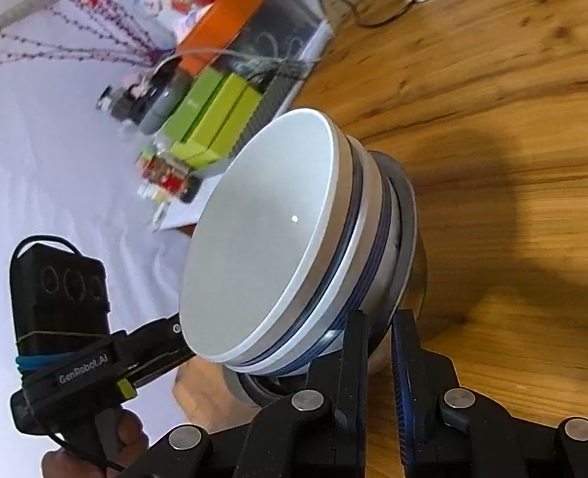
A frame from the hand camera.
Question: The grey dish at (410, 220) is how far from the camera?
A) 25.1 cm B) 13.5 cm
Answer: B) 13.5 cm

Question: Along the viewing direction, how far away is the spot at pixel (584, 267)?
A) 23.9 cm B) 14.6 cm
Answer: B) 14.6 cm

Question: Which one is more in the foreground, the spot at pixel (529, 23) or the spot at pixel (107, 91)?
A) the spot at pixel (107, 91) B) the spot at pixel (529, 23)
Answer: B) the spot at pixel (529, 23)

Question: distance camera the spot at pixel (198, 112)
A) 127.0 cm B) 68.3 cm C) 36.7 cm
Answer: B) 68.3 cm

Question: Which is farther away in this picture, the spot at pixel (378, 134) or the spot at pixel (86, 62)?
A) the spot at pixel (86, 62) B) the spot at pixel (378, 134)
Answer: A) the spot at pixel (86, 62)

Question: The grey dish at (410, 220) and the spot at pixel (86, 62): distance?
A) 134.2 cm B) 63.7 cm
Answer: A) 134.2 cm

Question: what is distance of the spot at pixel (236, 230) to the camera
A) 19.6 cm B) 39.4 cm
Answer: A) 19.6 cm

